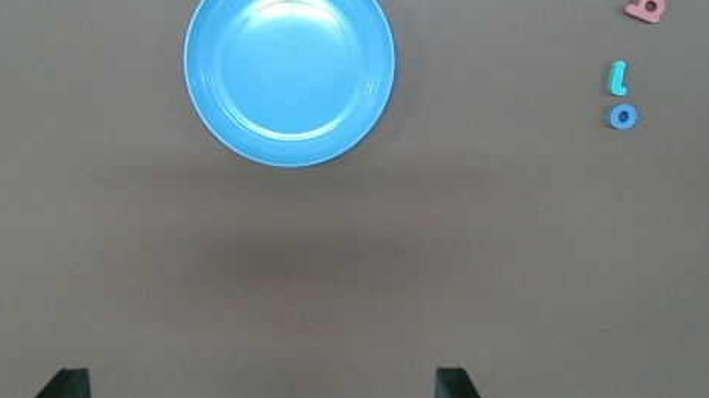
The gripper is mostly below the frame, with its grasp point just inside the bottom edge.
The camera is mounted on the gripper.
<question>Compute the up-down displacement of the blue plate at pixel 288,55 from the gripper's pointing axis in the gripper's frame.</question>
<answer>up: 12.8 centimetres</answer>
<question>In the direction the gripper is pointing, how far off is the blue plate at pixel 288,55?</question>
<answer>around 41.1 centimetres</answer>
